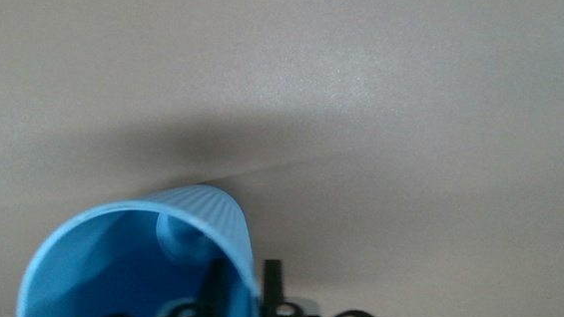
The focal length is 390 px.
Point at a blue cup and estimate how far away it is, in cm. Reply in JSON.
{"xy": [134, 258], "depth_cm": 21.0}
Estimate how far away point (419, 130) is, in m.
0.228
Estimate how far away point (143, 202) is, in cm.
14.0
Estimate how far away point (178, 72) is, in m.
0.227
